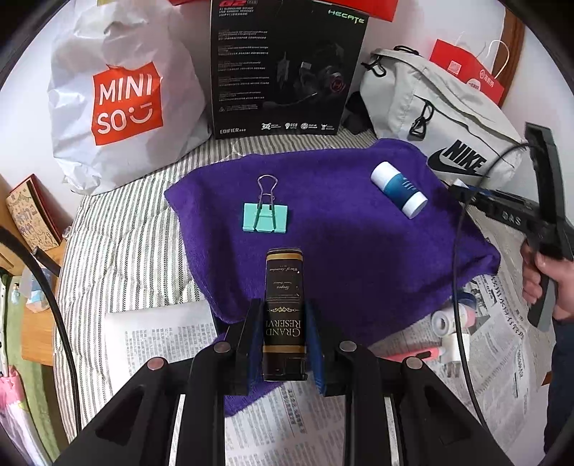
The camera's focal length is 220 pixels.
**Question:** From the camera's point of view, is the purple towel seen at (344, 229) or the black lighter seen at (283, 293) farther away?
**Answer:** The purple towel.

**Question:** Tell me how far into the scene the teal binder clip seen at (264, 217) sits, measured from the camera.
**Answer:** Around 208 millimeters.

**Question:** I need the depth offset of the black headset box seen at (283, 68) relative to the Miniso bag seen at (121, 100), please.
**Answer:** Around 89 millimeters.

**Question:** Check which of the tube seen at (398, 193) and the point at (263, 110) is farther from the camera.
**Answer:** The point at (263, 110).

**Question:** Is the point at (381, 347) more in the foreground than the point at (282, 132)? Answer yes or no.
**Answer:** Yes.

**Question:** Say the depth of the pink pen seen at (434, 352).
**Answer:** Around 151 millimeters.

